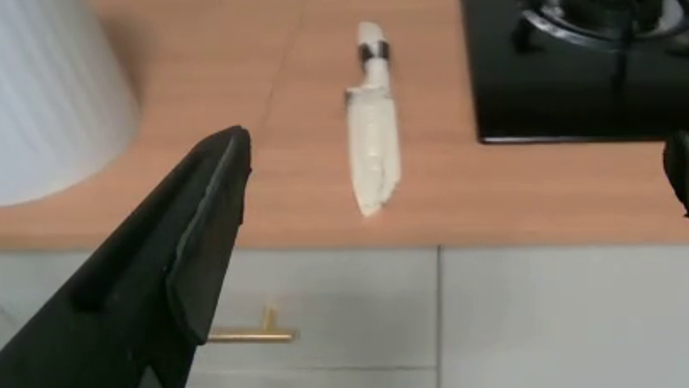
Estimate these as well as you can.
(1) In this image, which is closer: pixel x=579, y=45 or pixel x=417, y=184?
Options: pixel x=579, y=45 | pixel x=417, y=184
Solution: pixel x=417, y=184
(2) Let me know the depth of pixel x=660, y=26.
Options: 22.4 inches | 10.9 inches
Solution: 22.4 inches
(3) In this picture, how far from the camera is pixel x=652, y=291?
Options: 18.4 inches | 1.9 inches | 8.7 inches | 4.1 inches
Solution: 18.4 inches
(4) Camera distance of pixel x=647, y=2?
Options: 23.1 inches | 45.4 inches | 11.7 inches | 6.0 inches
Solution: 23.1 inches
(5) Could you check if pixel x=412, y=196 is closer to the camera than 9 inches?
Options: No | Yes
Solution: No
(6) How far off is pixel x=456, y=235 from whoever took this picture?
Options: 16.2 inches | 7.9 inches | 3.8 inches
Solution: 16.2 inches
